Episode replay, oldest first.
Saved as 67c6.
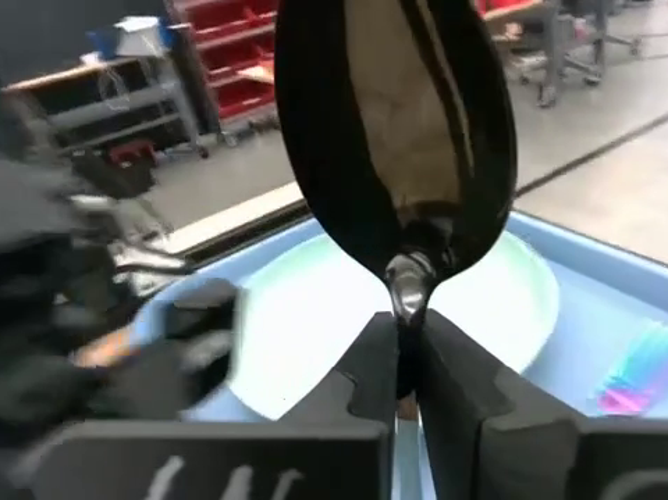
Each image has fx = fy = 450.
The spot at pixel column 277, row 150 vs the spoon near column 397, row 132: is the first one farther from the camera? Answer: Yes
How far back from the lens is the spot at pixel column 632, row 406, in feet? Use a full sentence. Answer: The camera sees the spot at pixel column 632, row 406 at a depth of 0.8 ft.
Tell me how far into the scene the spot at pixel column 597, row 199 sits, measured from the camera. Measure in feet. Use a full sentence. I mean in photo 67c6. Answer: Measured from the camera, the spot at pixel column 597, row 199 is 6.5 ft away.
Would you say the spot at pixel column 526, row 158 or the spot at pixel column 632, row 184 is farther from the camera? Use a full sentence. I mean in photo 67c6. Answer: Ranking the spot at pixel column 526, row 158 and the spot at pixel column 632, row 184 by depth, the farther comes out as the spot at pixel column 526, row 158.
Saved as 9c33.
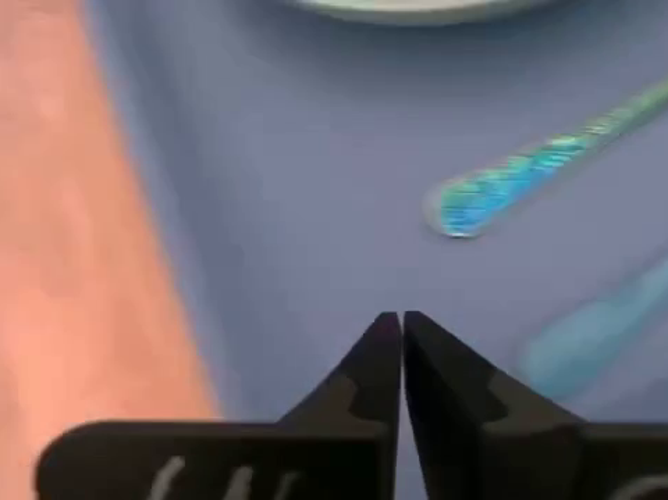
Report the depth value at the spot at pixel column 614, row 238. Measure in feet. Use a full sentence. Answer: Looking through the camera, the spot at pixel column 614, row 238 is about 0.5 ft away.
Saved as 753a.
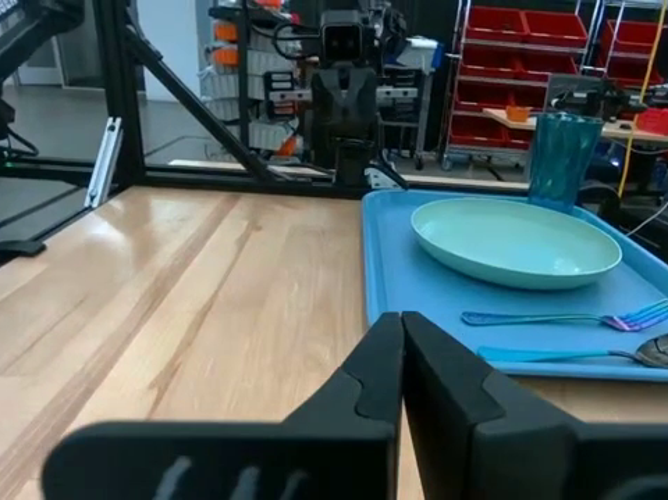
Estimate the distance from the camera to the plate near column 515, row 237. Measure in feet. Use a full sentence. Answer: The camera sees the plate near column 515, row 237 at a depth of 2.0 ft.
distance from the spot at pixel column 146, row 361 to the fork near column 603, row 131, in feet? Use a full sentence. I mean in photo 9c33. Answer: Between the spot at pixel column 146, row 361 and the fork near column 603, row 131, the distance is 0.6 ft.
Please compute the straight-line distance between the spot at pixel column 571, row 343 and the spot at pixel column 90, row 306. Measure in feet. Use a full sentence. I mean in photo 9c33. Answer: The distance of the spot at pixel column 571, row 343 from the spot at pixel column 90, row 306 is about 0.6 ft.
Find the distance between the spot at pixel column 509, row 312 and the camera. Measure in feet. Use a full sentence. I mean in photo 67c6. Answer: The distance from the camera to the spot at pixel column 509, row 312 comes out to 1.1 ft.
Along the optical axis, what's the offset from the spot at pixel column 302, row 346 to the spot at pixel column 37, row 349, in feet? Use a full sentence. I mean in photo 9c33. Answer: The spot at pixel column 37, row 349 sits deeper in the scene than the spot at pixel column 302, row 346, by 0.1 ft.
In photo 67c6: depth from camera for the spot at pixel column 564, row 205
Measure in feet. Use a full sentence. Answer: The range from the camera to the spot at pixel column 564, row 205 is 6.6 ft.
